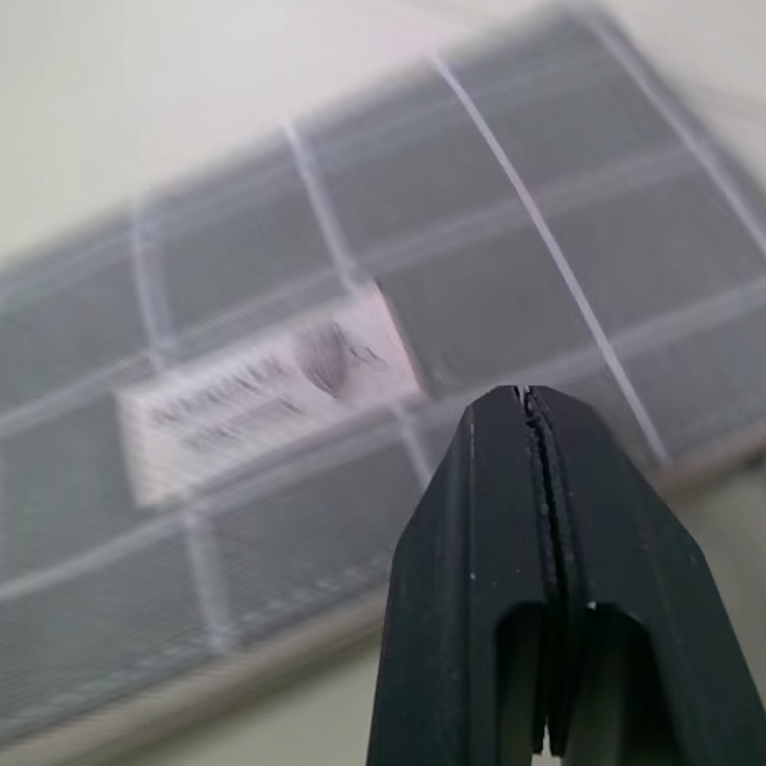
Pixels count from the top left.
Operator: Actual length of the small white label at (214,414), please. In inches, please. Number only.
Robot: 2.3
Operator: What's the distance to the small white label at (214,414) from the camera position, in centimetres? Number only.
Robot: 12.7
